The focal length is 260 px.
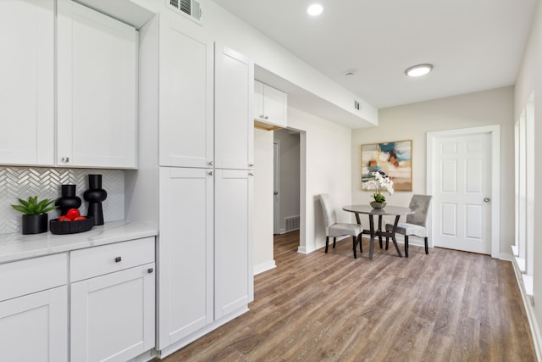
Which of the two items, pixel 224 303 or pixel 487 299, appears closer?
pixel 224 303

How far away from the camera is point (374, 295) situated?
9.05ft

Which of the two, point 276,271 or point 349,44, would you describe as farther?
point 276,271

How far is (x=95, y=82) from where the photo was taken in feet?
5.68

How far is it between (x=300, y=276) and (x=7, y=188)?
9.28ft

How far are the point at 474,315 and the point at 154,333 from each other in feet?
8.73

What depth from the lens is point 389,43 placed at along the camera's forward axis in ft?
9.21

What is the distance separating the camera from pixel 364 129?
5.44 m

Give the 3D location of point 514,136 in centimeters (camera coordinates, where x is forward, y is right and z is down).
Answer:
(389, 361, -67)

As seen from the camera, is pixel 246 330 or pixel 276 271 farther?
pixel 276 271

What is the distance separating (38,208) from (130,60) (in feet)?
3.80

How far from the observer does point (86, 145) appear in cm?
171

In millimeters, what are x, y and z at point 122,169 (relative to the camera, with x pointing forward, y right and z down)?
(1939, -1100, -88)

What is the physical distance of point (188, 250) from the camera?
1896 mm

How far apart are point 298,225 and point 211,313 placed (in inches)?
180

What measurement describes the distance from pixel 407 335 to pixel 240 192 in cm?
176

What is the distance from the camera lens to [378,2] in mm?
2176

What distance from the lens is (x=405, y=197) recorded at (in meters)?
4.96

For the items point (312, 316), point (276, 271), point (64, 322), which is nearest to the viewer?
point (64, 322)

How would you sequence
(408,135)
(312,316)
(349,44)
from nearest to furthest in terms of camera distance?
(312,316) < (349,44) < (408,135)

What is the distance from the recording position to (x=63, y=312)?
138 centimetres

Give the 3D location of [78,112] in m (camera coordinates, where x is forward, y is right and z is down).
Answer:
(1.67, -1.23, -0.44)

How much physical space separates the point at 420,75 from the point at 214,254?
3556mm
